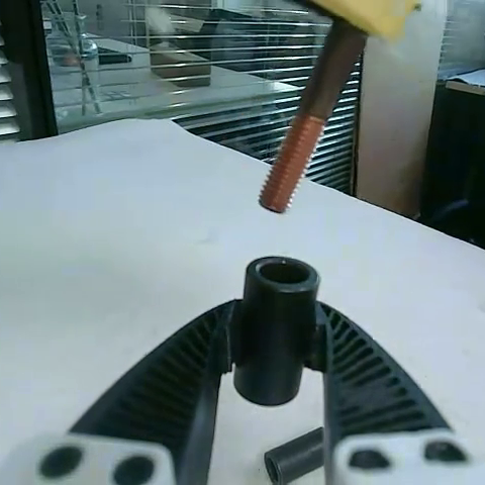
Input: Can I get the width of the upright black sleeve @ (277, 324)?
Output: 0.023 m
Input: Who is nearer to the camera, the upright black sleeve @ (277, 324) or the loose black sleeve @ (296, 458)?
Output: The upright black sleeve
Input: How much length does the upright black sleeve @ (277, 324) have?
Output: 0.042 m
